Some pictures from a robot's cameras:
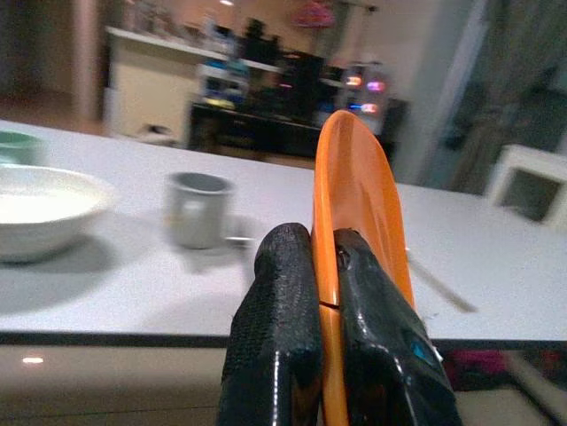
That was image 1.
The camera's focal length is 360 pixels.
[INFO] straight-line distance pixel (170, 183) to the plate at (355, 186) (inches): 11.9
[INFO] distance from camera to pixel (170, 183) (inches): 16.9
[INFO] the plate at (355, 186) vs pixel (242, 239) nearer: plate at (355, 186)
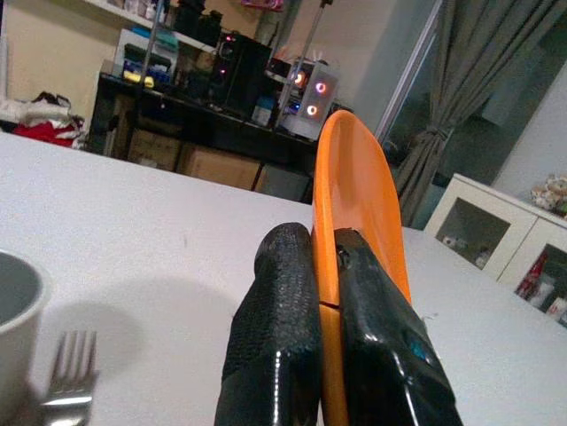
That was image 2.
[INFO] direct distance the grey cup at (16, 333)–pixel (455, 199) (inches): 50.7
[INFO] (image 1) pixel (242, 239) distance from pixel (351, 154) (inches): 13.6
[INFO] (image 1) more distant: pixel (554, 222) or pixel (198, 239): pixel (554, 222)
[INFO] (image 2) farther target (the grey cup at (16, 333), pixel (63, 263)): pixel (63, 263)
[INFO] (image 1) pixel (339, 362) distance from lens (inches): 2.4
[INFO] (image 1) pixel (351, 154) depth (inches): 6.8
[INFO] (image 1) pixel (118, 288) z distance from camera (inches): 14.0
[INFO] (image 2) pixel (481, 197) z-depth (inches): 46.2
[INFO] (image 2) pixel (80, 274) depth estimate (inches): 13.5
